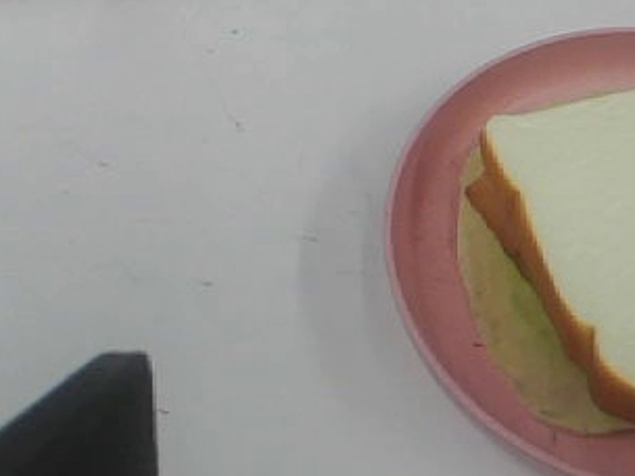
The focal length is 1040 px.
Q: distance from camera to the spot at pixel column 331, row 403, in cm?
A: 39.2cm
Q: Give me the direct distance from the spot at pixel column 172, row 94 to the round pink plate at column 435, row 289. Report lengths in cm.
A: 16.7cm
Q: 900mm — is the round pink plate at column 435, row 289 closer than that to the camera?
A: Yes
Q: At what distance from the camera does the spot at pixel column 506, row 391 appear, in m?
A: 0.378m
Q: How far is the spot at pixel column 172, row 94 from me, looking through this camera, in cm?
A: 49.1cm
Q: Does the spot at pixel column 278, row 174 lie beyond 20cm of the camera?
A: Yes
